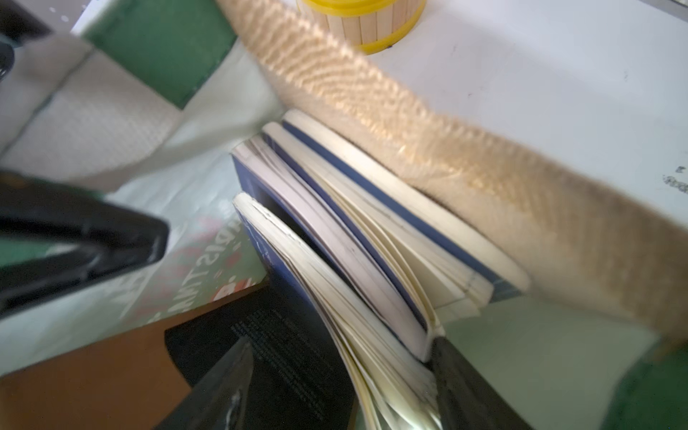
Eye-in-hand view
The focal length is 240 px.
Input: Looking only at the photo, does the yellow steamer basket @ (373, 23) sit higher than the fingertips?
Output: Yes.
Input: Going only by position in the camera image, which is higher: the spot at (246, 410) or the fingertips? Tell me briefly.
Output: The fingertips are higher in the camera image.
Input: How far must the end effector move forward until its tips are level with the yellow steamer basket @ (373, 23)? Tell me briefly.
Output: Approximately 253 mm.
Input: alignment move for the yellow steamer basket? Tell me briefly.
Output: Shift it 31 mm right and 142 mm up.
